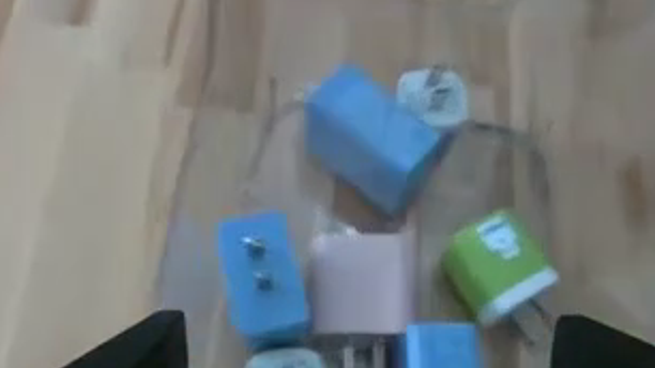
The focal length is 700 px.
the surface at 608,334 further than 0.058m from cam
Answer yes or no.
Yes
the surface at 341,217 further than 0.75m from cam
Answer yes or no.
No
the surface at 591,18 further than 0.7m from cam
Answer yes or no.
No
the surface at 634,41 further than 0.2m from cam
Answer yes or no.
Yes
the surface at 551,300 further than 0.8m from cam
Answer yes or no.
No
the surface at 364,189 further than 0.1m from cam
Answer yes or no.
Yes
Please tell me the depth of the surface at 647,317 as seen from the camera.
0.328m
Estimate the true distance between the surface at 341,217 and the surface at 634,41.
0.203m
